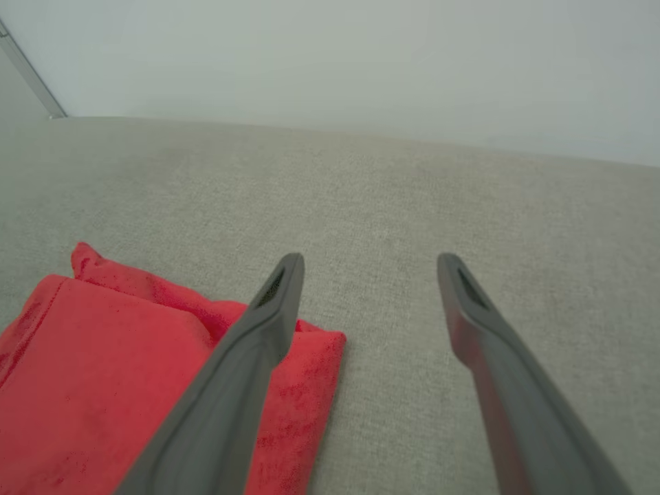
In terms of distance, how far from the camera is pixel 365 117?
1.929 ft

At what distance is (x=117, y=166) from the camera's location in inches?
16.31

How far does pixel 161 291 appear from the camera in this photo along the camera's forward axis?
0.831ft

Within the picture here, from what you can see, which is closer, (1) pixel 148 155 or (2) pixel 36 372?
(2) pixel 36 372

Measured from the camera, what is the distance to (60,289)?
23.7cm

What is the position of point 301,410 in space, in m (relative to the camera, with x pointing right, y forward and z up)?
(-0.015, 0.179, -0.086)

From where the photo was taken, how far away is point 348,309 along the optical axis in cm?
23.4

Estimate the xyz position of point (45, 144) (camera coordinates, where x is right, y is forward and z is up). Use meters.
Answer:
(-0.398, 0.495, 0.145)

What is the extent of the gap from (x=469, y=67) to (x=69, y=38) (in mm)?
801

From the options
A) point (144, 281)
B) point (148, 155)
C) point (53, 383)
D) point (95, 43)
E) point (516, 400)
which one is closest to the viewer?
point (516, 400)

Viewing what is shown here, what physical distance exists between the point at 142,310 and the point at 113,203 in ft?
0.628

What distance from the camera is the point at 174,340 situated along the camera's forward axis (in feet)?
0.657

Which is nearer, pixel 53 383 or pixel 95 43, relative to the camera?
pixel 53 383

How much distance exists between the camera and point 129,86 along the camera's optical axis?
2.470ft

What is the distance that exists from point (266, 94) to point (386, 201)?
17.09 inches

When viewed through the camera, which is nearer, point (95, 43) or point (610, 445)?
point (610, 445)

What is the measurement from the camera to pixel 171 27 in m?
0.608

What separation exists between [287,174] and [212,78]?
1.378 ft

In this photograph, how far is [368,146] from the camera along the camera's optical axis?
400 millimetres

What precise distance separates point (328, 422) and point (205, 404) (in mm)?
146

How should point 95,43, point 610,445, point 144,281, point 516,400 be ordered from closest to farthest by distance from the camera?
point 516,400, point 610,445, point 144,281, point 95,43

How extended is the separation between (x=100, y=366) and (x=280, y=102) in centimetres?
55.1

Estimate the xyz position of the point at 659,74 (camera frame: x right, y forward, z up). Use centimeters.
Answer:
(43.3, 38.1, 22.9)
